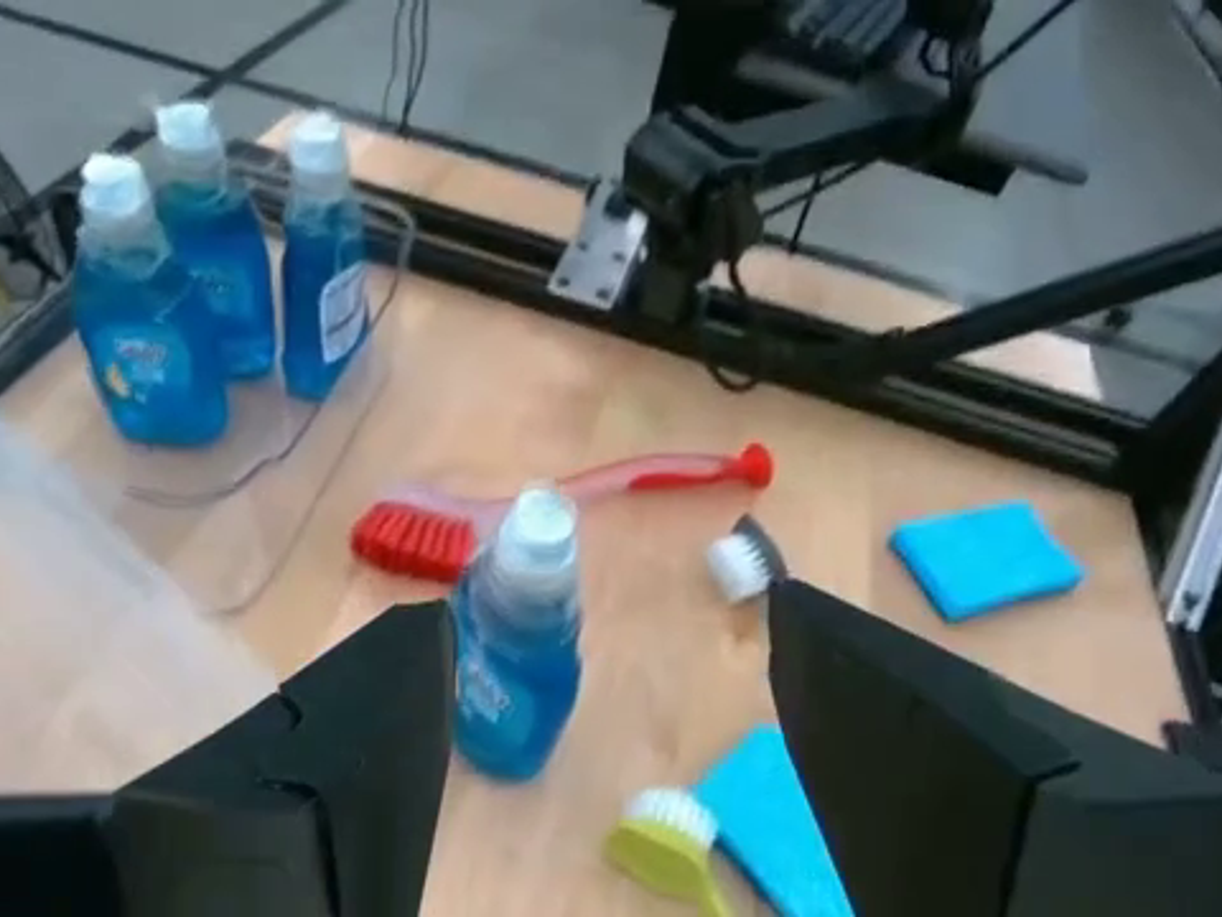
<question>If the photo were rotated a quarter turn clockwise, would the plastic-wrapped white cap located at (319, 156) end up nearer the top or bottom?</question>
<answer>top</answer>
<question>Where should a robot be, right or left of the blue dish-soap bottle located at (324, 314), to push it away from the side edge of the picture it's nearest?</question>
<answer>left</answer>
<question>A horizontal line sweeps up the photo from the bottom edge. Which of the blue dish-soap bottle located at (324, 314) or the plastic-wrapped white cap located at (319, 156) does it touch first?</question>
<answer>the blue dish-soap bottle</answer>
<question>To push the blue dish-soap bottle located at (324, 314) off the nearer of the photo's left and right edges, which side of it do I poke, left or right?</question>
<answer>right</answer>
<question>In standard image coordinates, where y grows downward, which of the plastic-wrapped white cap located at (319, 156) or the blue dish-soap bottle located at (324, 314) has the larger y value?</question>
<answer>the blue dish-soap bottle</answer>
